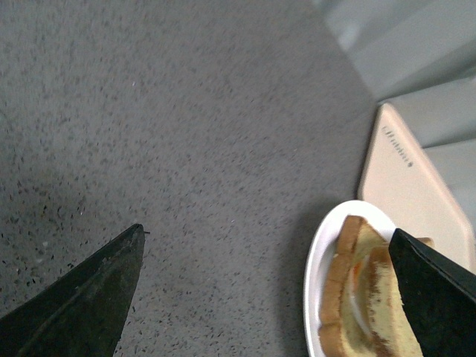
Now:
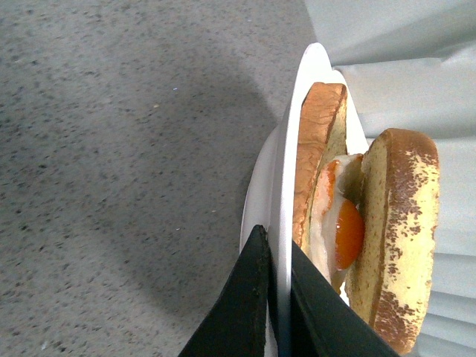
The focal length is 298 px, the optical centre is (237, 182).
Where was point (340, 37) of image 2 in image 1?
[384, 79]
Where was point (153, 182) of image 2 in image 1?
[304, 194]
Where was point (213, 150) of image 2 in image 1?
[327, 172]
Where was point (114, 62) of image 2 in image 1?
[273, 131]
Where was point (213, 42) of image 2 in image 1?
[311, 106]
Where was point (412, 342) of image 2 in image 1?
out of view
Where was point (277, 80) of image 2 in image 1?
[350, 120]
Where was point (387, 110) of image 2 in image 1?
[435, 122]
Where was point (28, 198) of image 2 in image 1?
[259, 206]
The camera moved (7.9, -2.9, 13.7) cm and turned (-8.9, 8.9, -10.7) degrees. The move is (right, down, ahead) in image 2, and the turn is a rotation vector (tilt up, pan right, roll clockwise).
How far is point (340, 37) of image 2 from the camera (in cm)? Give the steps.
Match in image 1: (384, 79)
Lens distortion: small
Corrected for the turn = (384, 79) rotated by (8.9, -8.9, 10.7) degrees = (357, 59)
Shift in y = 59 - 37 = 22 px
Pixels from centre = 59 - 182 = -123 px
Depth = (focal length · move down - pixels from centre · move ahead) / shift = (298 · (-2.9) - (-123) · 13.7) / 22 = (-864.2 - (-1685.1)) / 22 = 820.9 / 22 = 37.3 cm
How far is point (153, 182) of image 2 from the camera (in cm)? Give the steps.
Match in image 1: (304, 194)
Lens distortion: small
Corrected for the turn = (304, 194) rotated by (8.9, -8.9, 10.7) degrees = (258, 156)
Shift in x = 258 - 153 = 105 px
Pixels from centre = 258 - 237 = 21 px
Depth = (focal length · move right - pixels from centre · move ahead) / shift = (298 · 7.9 - 21 · 13.7) / 105 = (2354.2 - 287.7) / 105 = 2066.5 / 105 = 19.7 cm
